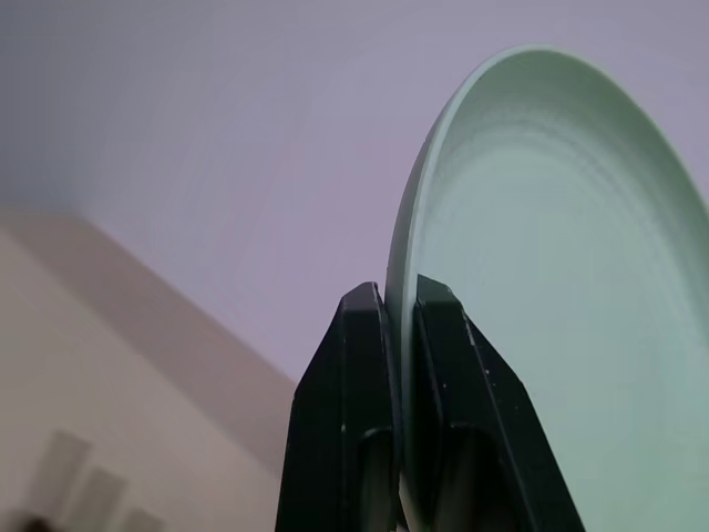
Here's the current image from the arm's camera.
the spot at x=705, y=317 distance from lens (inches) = 7
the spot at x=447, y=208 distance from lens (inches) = 5
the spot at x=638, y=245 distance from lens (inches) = 7
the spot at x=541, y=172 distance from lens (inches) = 6
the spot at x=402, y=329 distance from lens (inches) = 3
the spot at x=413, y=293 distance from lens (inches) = 3
